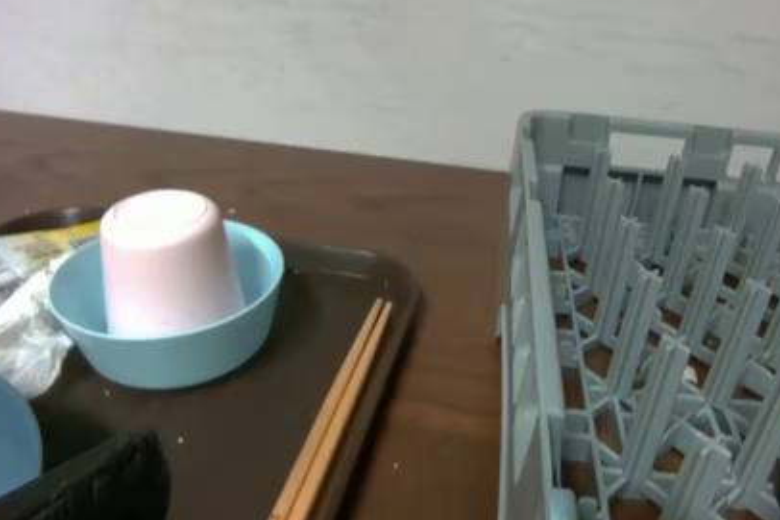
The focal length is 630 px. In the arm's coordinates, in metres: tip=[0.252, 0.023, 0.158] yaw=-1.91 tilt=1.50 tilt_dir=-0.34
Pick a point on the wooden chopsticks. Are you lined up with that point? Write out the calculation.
Wooden chopsticks: at (335, 411)
Spot straight below the gripper: below the picture
Error right in the picture ~ -0.057 m
Error up in the picture ~ 0.171 m
Picture right, in the arm's axes = (cos(yaw), sin(yaw)) = (cos(-1.91), sin(-1.91)) = (-0.333, -0.943)
Picture up, in the arm's axes = (-sin(yaw), cos(yaw)) = (0.943, -0.333)
Move = error right * picture right + error up * picture up = -0.057 * (-0.333, -0.943) + 0.171 * (0.943, -0.333) = (0.180, -0.003) m
New position = tip + move = (0.252, 0.023) + (0.180, -0.003) = (0.432, 0.020) m
Length of the move = sqrt(0.180**2 + (-0.003)**2) = 0.180 m
Lined up (within 0.02 m)? 0.180 >= 0.02, so no
